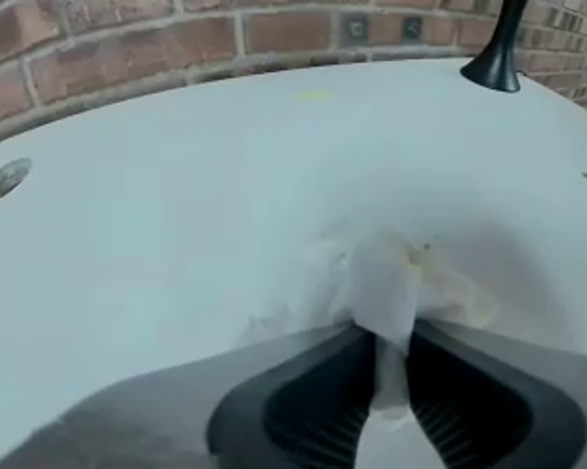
Between the spot at 519,69 and the tissue @ 382,277, what's closest to the camera?

The tissue @ 382,277.

Distance, the spot at 206,84 to the spot at 406,424?

35.2 centimetres.

Do you think the spot at 206,84 or the spot at 433,140 is closer to the camera?

The spot at 433,140.

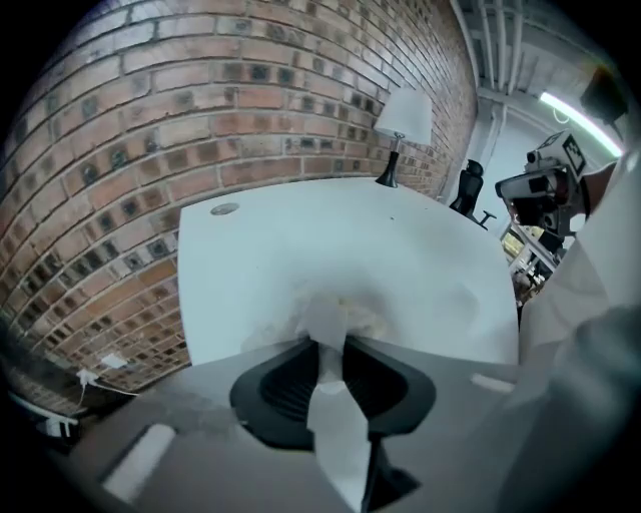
Between the round grommet @ 224,209 and the crumpled white tissue @ 327,314, what's closest to the camera?

The crumpled white tissue.

Distance, the crumpled white tissue @ 327,314 to the spot at 251,255?

12.2 centimetres.

Do you think the spot at 331,292 or the white table @ 351,239 is closer to the camera?

The spot at 331,292.

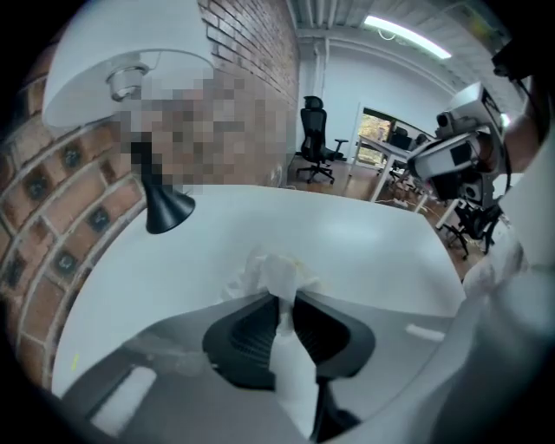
Between the spot at 210,238 and the spot at 401,199, what's closest to the camera?

The spot at 210,238.

Distance, the table @ 347,243 to the spot at 264,187?

17.7 centimetres.

Do you think the table @ 347,243 or the spot at 214,180 is closer to the camera?

The table @ 347,243.

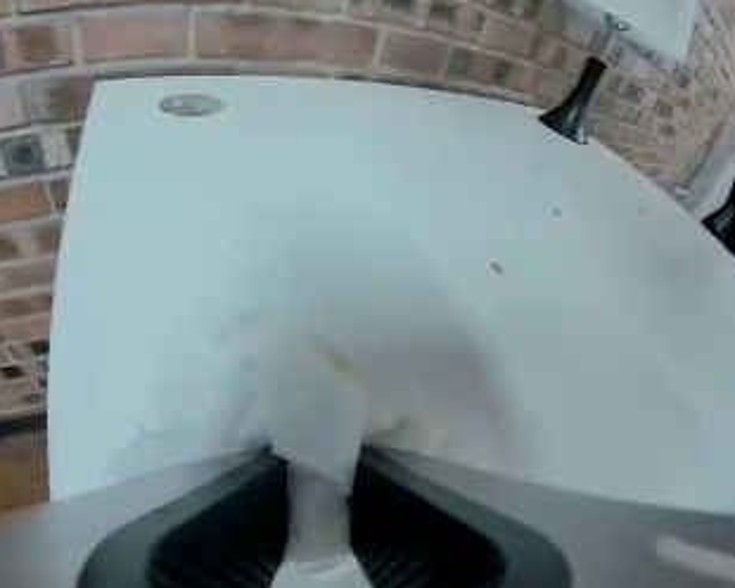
Between the spot at 468,15 and the white table @ 489,243, what's closest to the camera?

The white table @ 489,243.

Distance, the spot at 392,162 to the white table @ 489,243?

10.4 centimetres.

Do you think the spot at 136,53 or the spot at 311,584 is closer to the camera?

The spot at 311,584.

